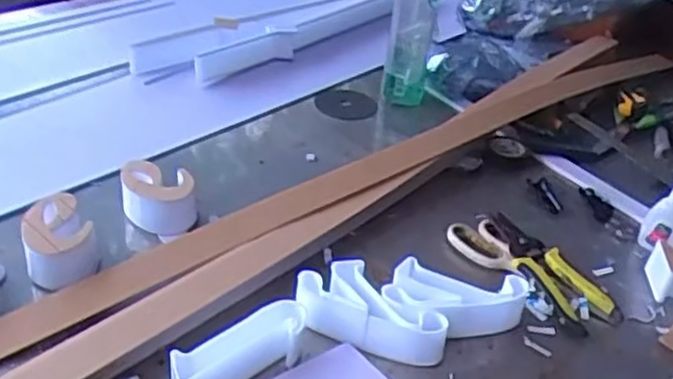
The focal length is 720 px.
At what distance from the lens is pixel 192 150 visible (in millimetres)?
859

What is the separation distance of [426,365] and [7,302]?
38.2cm

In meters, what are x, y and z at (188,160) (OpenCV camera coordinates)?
(-0.174, -0.035, 0.850)

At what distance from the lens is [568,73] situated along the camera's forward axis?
1094 mm

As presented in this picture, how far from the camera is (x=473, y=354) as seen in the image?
2.137ft

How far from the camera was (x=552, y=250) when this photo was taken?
74.9cm

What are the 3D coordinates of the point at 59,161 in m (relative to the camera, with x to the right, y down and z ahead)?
(-0.356, -0.036, 0.922)

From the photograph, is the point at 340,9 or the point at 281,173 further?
the point at 340,9

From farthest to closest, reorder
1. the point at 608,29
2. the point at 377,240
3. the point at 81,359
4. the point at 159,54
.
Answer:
the point at 608,29, the point at 159,54, the point at 377,240, the point at 81,359

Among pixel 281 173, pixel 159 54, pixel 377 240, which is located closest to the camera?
pixel 377 240

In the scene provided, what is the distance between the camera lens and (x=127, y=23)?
1171 millimetres

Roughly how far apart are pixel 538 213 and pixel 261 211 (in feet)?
1.111

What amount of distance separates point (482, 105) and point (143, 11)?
617 mm

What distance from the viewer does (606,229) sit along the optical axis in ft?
2.741

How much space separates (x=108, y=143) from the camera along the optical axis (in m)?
0.991

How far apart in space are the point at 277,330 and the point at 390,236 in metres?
0.250

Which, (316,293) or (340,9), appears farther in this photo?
(340,9)

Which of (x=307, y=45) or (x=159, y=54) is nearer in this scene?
(x=159, y=54)

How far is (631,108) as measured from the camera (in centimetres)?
108.4

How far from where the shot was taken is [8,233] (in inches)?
28.46

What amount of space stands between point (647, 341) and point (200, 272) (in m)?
0.431

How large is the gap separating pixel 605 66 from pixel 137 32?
2.474ft

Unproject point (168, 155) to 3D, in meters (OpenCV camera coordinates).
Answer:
(-0.199, -0.041, 0.855)
